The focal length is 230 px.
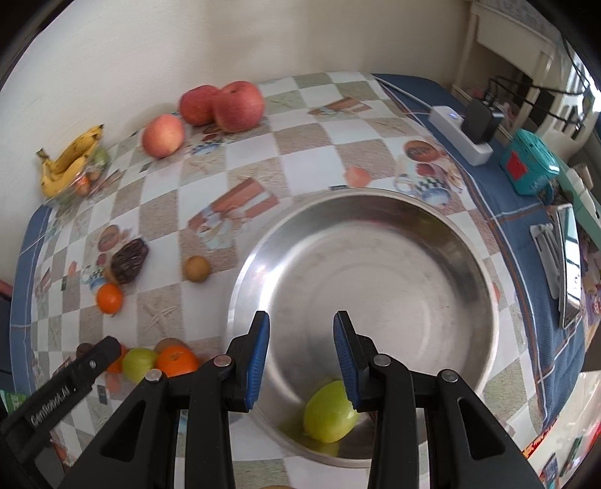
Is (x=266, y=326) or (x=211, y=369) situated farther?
(x=266, y=326)

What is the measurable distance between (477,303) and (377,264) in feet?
0.341

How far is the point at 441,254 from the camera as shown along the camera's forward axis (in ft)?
0.615

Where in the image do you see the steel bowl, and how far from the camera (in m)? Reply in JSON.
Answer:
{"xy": [484, 285], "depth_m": 0.153}

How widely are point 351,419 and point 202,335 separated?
14.4 centimetres

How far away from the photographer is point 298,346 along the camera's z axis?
7.08 inches

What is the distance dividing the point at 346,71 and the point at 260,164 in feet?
0.985

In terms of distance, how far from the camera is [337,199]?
7.68 inches

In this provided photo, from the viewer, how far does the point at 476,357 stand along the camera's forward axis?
141 millimetres

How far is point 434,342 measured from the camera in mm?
170

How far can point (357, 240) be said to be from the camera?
0.685ft

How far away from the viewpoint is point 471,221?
0.207 m

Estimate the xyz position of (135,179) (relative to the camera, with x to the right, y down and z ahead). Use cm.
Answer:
(-25.2, -12.2, 27.4)

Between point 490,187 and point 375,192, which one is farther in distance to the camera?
point 490,187

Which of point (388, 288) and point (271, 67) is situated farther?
point (271, 67)

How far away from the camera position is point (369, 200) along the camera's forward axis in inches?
7.75

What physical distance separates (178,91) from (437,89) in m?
0.541

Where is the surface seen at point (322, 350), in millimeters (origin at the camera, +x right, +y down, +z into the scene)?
(18, 75, 177)
